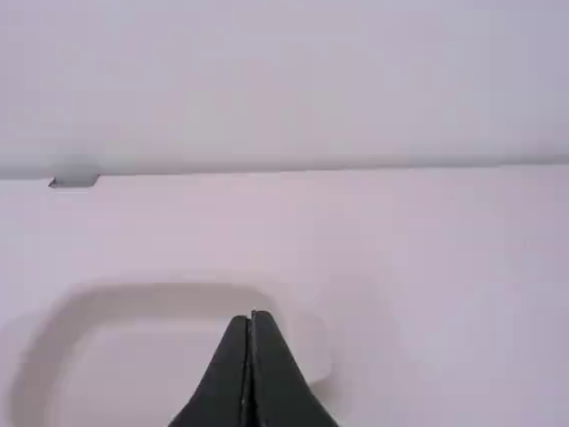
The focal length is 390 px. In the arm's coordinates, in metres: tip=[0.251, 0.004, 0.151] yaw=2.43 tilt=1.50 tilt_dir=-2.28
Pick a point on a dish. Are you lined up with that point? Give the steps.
Dish: pixel (159, 292)
Spot straight below the gripper: below the picture
Gap right in the picture: about -0.082 m
Gap up in the picture: about 0.184 m
Picture right, in the arm's axes = (cos(yaw), sin(yaw)) = (cos(2.43), sin(2.43)) = (-0.757, 0.653)
Picture up, in the arm's axes = (-sin(yaw), cos(yaw)) = (-0.653, -0.757)
Move = gap right * picture right + gap up * picture up = -0.082 * (-0.757, 0.653) + 0.184 * (-0.653, -0.757) = (-0.058, -0.193) m
Target = tip + move = (0.251, 0.004) + (-0.058, -0.193) = (0.193, -0.189) m
Distance to move = sqrt((-0.058)^2 + (-0.193)^2) = 0.202 m
Lined up (within 0.02 m)? 0.202 >= 0.02, so no
